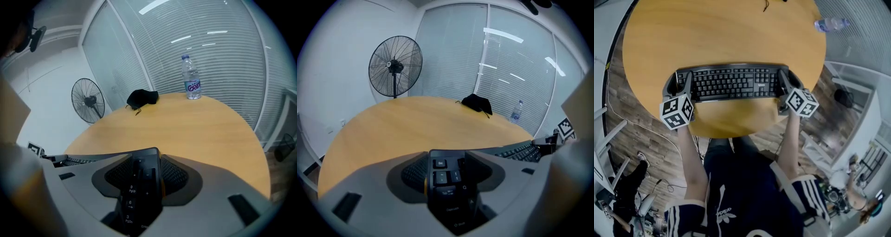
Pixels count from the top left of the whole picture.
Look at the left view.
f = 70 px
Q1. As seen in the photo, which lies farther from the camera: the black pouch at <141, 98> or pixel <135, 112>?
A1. black pouch at <141, 98>

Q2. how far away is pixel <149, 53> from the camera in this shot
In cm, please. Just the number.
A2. 47.1

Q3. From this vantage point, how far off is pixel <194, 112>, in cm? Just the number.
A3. 19.4

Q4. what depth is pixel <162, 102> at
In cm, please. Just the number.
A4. 36.4

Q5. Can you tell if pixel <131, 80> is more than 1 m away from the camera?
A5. No.

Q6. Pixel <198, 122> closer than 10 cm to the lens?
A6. No.

